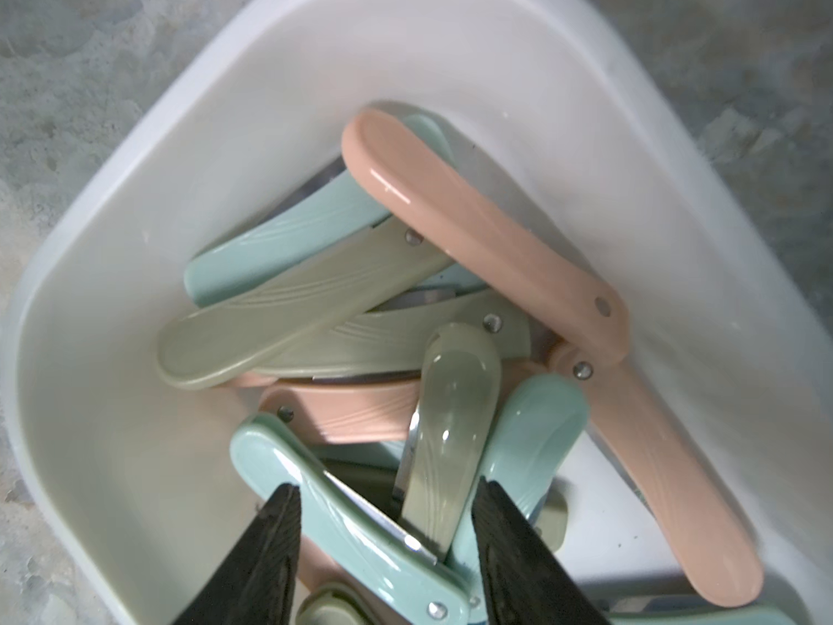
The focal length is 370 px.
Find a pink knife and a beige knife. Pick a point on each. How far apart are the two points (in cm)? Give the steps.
Pink knife: at (472, 239), depth ≈ 10.5 cm
Beige knife: at (448, 421), depth ≈ 11.0 cm
Gap across the image ≈ 5.0 cm
Depth gap = 11.0 − 10.5 = 0.5 cm
Total distance = √(gap across the image² + depth gap²) = √(5.0² + 0.5²) = 5.0 cm
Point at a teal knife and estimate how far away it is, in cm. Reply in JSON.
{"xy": [339, 530], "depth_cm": 12.0}
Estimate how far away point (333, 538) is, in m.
0.120
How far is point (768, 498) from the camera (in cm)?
12.6
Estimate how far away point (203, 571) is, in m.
0.122
